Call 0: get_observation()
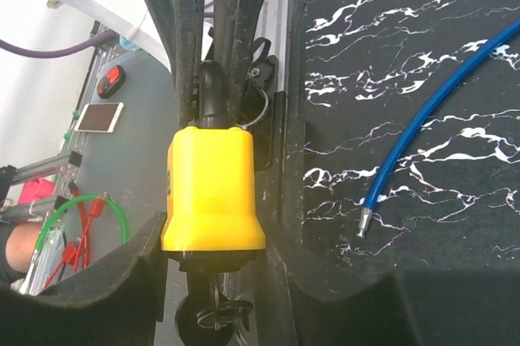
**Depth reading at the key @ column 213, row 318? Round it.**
around 0.13 meters

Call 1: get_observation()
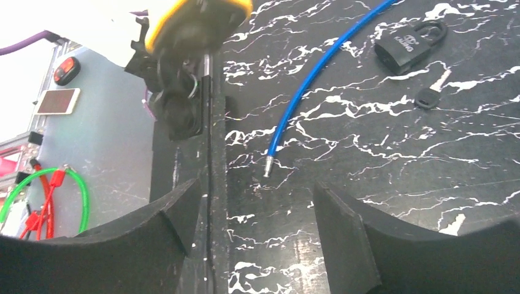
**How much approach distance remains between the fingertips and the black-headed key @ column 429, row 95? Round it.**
around 0.19 meters

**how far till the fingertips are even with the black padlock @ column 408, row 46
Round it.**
around 0.25 meters

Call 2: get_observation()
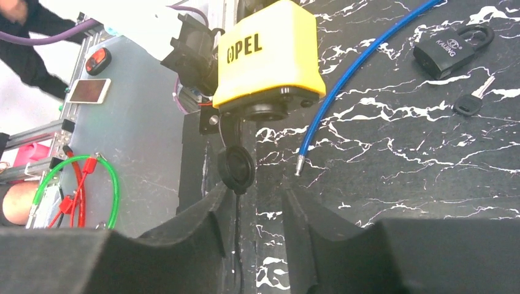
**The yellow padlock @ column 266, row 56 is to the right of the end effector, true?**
yep

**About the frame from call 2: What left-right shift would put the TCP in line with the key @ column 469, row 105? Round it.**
right by 0.27 meters

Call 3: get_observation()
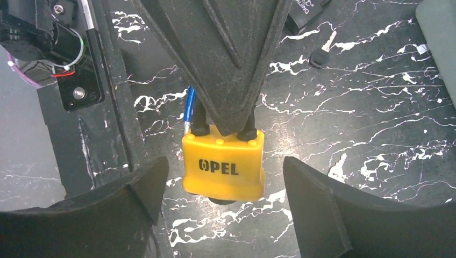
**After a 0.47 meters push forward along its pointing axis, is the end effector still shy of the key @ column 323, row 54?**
nope

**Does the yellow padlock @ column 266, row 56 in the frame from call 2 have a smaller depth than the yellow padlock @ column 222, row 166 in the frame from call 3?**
yep

